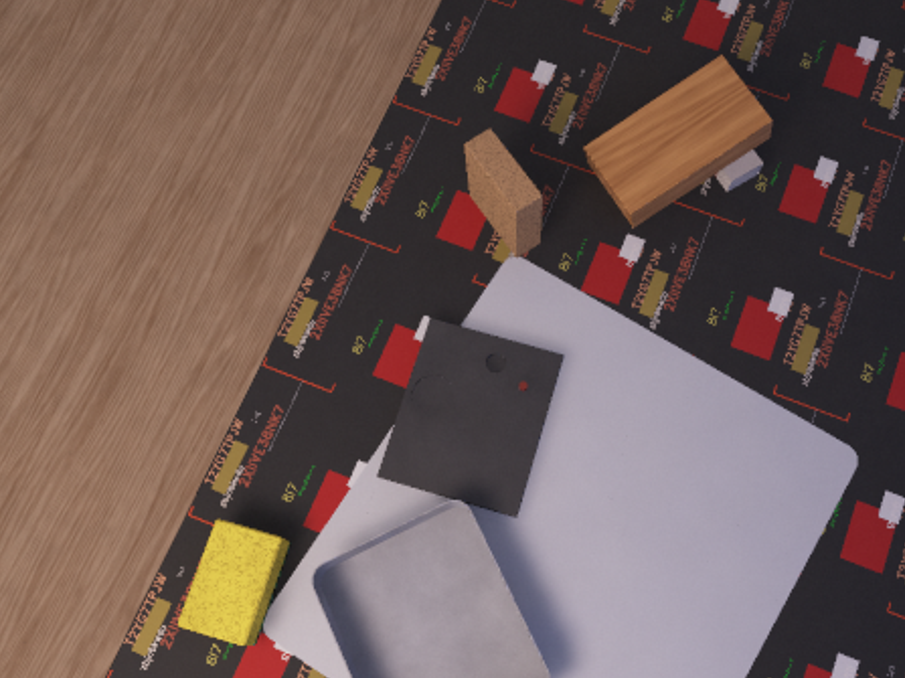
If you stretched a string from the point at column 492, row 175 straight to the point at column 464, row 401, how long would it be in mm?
approximately 225 mm
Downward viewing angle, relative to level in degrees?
approximately 71 degrees
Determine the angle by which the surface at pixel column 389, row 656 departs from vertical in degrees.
approximately 90 degrees
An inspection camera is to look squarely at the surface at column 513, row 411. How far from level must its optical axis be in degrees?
approximately 90 degrees
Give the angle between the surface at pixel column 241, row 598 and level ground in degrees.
approximately 0 degrees
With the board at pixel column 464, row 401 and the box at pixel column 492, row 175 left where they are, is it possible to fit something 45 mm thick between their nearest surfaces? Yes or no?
yes
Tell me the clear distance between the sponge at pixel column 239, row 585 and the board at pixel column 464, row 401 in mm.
approximately 104 mm
